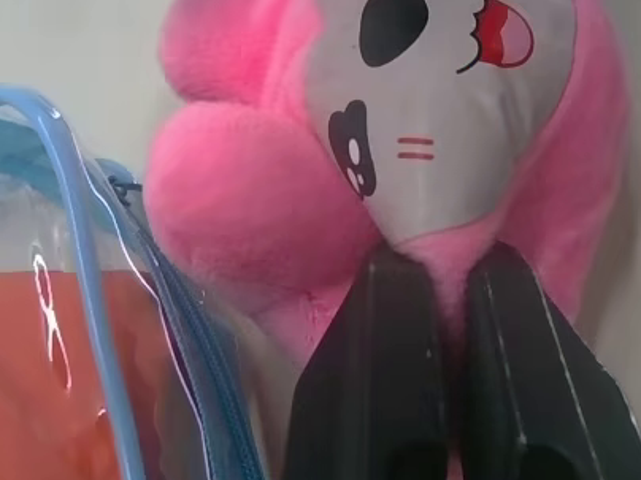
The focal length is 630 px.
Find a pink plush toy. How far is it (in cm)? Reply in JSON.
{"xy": [419, 94], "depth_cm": 9.0}
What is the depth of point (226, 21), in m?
0.118
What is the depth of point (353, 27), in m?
0.100
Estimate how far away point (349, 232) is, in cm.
9.1
